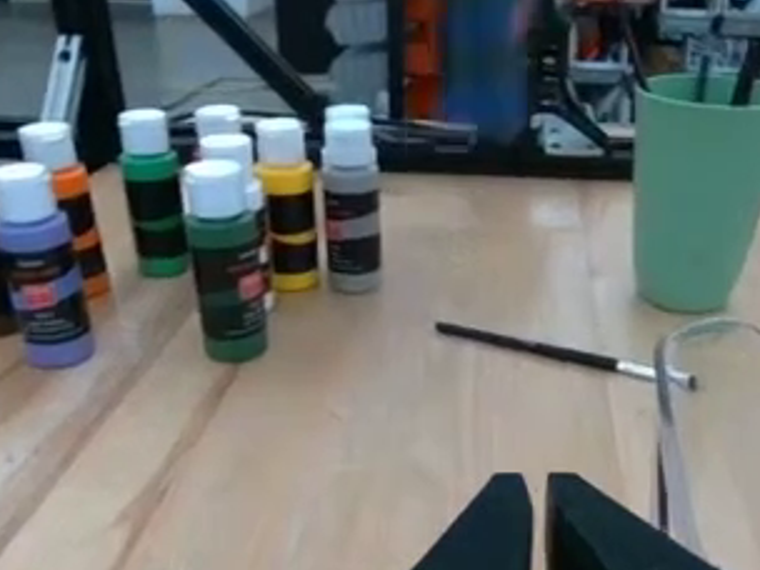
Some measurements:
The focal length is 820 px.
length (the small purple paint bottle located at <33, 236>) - 103 millimeters
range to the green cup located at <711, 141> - 425 millimeters
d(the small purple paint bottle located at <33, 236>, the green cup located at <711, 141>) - 342 millimeters
